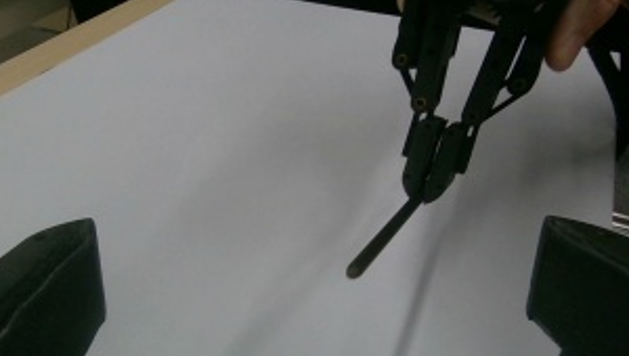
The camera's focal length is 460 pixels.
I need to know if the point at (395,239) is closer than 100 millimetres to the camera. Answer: no
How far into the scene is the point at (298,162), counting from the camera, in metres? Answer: That's 0.343 metres.
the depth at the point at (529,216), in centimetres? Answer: The depth is 30.9 centimetres.
